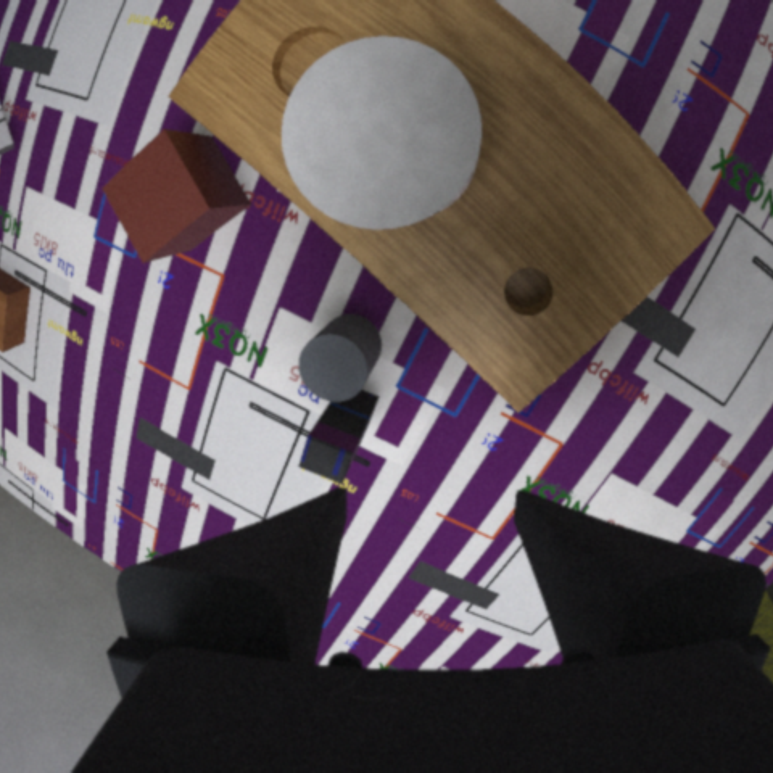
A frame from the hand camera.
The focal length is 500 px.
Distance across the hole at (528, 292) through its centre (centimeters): 2
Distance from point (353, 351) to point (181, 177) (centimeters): 9
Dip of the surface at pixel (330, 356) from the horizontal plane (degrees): 0
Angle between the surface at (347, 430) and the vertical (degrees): 0
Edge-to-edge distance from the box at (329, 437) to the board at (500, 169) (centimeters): 4
